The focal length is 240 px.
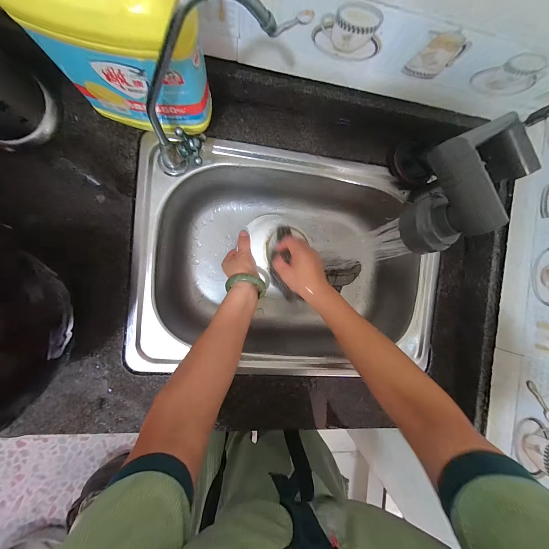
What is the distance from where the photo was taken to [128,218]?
354 mm

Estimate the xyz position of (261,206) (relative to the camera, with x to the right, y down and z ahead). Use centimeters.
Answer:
(-2.8, -14.8, 52.5)

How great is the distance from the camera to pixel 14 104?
28.6cm

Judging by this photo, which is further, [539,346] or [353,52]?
[539,346]

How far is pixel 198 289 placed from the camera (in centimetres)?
51.3

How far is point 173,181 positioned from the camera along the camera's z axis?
37.8 cm

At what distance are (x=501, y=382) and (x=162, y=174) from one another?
24.51 inches

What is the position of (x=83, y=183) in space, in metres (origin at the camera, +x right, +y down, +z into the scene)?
(-0.271, -0.129, 0.344)

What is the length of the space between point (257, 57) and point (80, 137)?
0.27m

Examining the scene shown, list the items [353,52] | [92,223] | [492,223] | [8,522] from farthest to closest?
[8,522] > [92,223] > [353,52] > [492,223]

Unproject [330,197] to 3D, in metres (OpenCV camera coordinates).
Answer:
(0.115, -0.159, 0.503)

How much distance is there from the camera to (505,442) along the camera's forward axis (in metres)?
0.37

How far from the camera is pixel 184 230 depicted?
0.48 metres

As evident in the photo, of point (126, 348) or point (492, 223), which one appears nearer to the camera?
point (492, 223)

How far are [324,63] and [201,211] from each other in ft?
1.05

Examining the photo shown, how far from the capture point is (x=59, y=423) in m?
0.35

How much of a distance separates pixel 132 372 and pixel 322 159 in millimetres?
447

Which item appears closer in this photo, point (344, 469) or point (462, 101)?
point (462, 101)

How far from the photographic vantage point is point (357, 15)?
24.7 centimetres

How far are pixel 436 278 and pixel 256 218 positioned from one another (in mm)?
365

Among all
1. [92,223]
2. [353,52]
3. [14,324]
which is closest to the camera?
[14,324]

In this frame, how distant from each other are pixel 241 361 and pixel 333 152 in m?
0.37

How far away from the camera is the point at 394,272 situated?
0.53 meters
